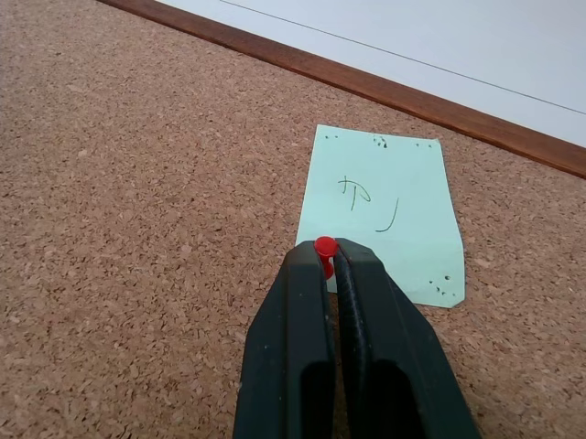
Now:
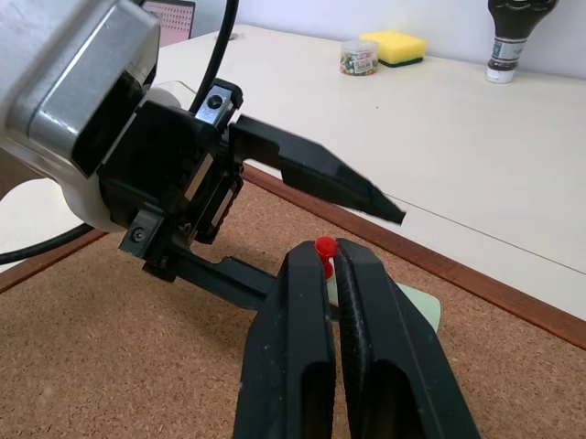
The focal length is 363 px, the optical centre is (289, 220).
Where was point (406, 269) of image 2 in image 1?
[251, 64]
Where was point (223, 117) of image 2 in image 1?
out of view
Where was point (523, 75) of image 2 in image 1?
out of view
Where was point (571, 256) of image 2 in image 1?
[445, 60]
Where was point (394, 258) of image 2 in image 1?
[237, 55]
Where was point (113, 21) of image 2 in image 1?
out of view
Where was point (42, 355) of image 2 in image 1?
out of view
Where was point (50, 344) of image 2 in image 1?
out of view
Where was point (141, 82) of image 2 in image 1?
out of view
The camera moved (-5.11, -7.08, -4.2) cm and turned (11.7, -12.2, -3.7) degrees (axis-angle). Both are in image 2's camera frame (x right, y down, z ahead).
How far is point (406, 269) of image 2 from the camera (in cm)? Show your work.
Match in image 1: (251, 64)
Lens distortion: small
Corrected for the turn = (251, 64) rotated by (-11.7, 12.2, 3.7) degrees = (336, 146)
Parallax in y = 146 − 269 = -123 px
Pixels from centre = 146 − 220 = -74 px
Depth = (focal length × move down − pixels from centre × move ahead) ÷ parallax = (363 × (-7.08) − (-74) × (-4.2)) ÷ (-123) = (-2570.04 − 310.8) ÷ (-123) = -2880.84 ÷ (-123) = 23.4 cm
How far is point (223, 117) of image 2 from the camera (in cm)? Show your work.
Match in image 1: out of view, so can't triangulate
Depth ≈ 14.3 cm
